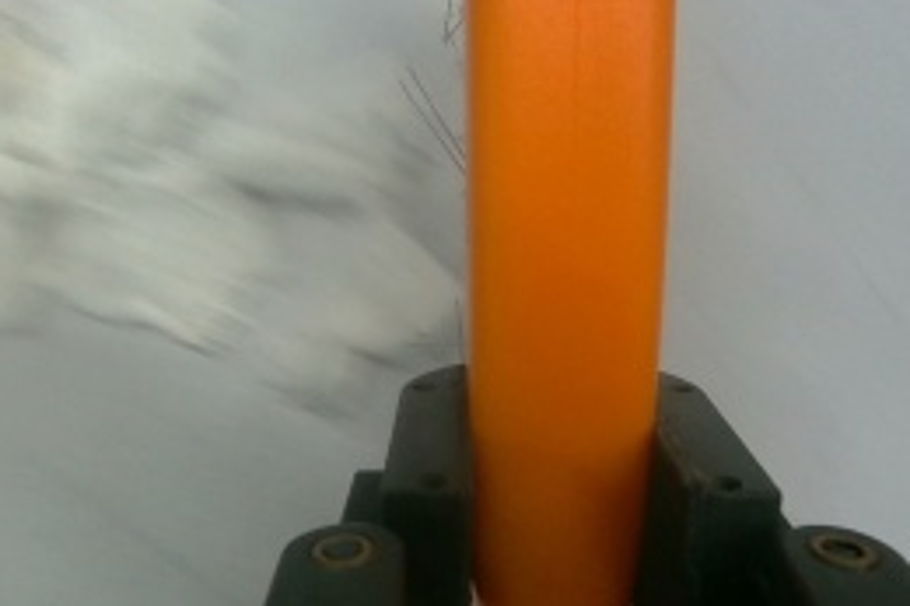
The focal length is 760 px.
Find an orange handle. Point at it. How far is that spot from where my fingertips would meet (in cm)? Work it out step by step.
Where the fingertips would meet: pixel (538, 432), depth ≈ 11.2 cm
Orange handle: pixel (568, 26), depth ≈ 7.7 cm
Ahead = object depth − fingertip depth = 7.7 − 11.2 = -3.5 cm
Right of the fingertips ≈ 0.0 cm
Down from the fingertips ≈ -4.3 cm
Straight-line distance = √(ahead² + right² + down²) = √((-3.5)² + 0.0² + (-4.3)²) = 5.5 cm
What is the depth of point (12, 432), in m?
0.190
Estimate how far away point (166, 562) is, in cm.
18.5
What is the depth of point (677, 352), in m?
0.183
